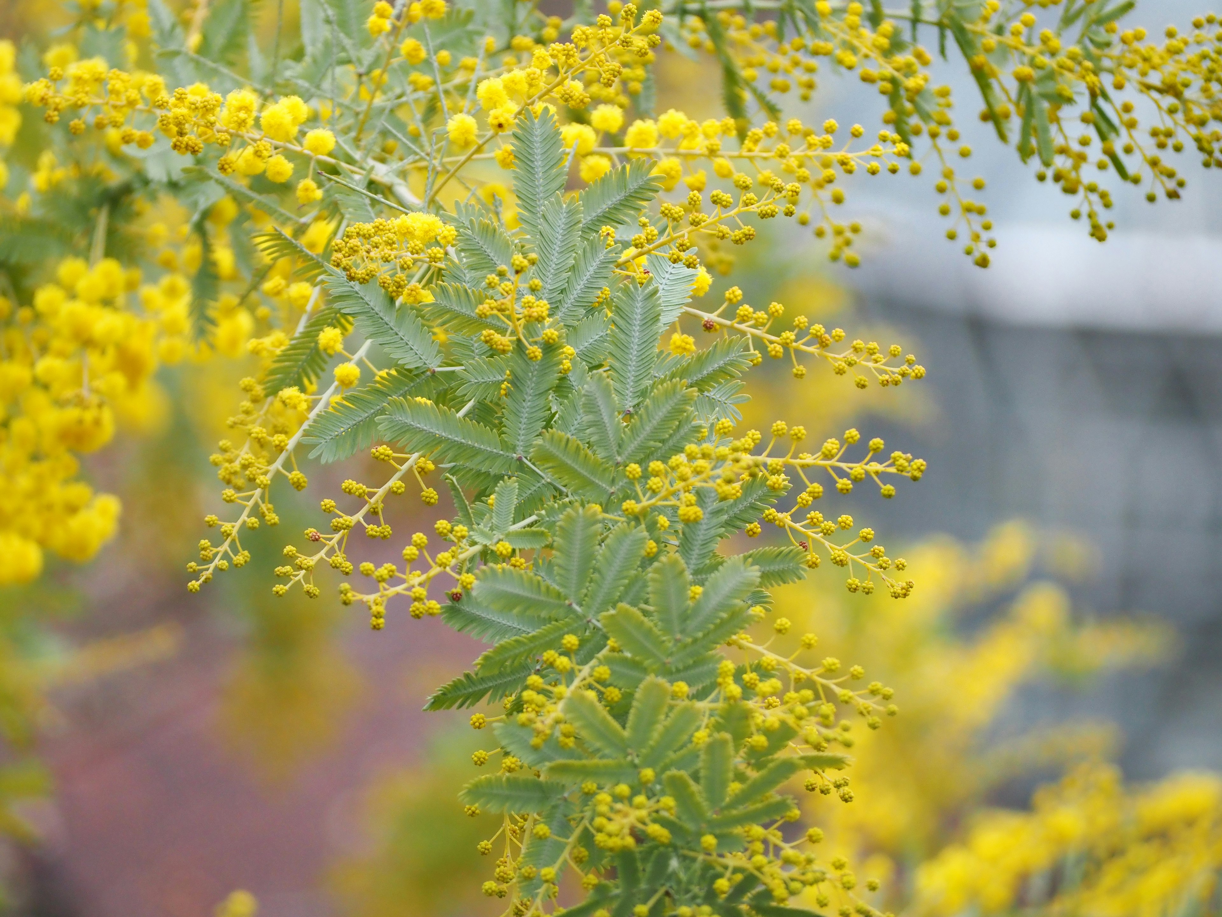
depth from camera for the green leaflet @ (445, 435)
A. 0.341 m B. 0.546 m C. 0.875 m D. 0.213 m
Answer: D.
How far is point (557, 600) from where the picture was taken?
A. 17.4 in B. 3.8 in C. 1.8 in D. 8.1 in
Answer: D.
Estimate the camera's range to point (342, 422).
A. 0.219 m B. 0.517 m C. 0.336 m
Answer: A.
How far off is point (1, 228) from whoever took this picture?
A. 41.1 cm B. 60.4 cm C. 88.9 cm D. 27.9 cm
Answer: D.
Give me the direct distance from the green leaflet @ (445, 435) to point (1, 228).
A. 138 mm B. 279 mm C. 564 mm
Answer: A.
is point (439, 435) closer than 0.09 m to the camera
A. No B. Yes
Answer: A.
